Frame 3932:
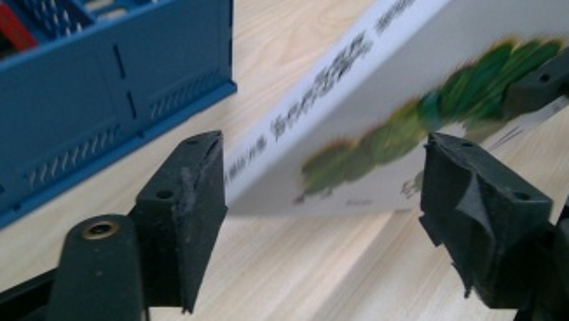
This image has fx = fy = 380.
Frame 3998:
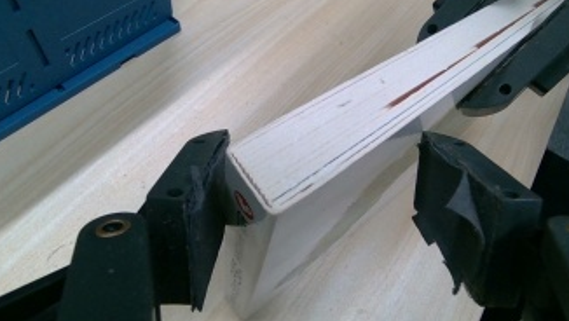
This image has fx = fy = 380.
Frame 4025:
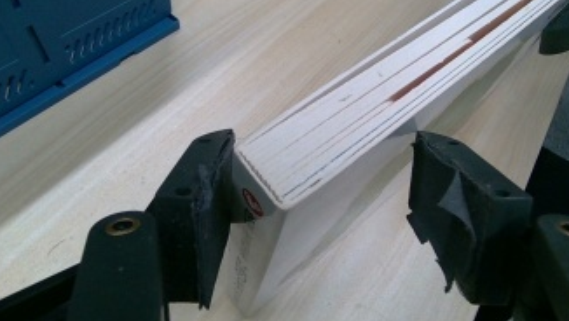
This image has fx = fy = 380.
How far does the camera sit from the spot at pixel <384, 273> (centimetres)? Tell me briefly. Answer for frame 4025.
Depth: 19.7cm.
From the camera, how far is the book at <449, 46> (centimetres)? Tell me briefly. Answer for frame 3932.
Looks like 11.3cm.
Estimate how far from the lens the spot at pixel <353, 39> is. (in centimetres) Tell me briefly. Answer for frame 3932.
Maybe 12.0cm.
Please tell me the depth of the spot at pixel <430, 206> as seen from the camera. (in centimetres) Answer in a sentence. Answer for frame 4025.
It's about 9.1cm away.
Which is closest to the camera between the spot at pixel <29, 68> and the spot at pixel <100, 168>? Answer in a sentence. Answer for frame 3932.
The spot at pixel <29, 68> is in front.
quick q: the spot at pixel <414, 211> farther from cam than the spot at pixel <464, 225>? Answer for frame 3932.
Yes
